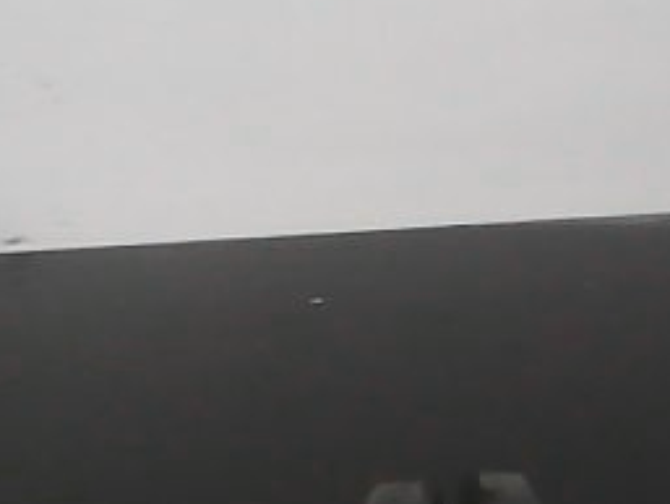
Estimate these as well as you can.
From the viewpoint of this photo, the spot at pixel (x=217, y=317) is 74.1 cm away.
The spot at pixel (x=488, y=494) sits 11.5 cm from the camera.
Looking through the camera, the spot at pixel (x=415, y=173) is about 85.9 cm away.
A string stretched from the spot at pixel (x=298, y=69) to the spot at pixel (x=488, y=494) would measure 73.9 cm.
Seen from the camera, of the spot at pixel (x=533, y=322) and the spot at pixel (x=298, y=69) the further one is the spot at pixel (x=298, y=69).
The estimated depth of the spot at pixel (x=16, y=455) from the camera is 60.7 cm.
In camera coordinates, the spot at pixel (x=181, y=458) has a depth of 58.6 cm.
